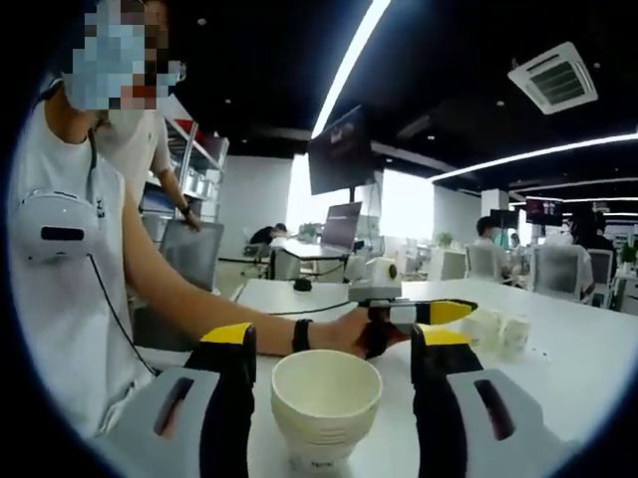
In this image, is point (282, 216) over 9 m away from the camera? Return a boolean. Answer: false
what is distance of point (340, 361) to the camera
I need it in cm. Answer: 14.2 cm
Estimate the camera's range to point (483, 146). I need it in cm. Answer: 316.5 cm
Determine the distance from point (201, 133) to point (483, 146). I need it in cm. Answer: 521.3 cm
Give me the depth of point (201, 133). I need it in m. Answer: 2.738 m
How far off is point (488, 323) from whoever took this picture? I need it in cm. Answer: 26.5 cm
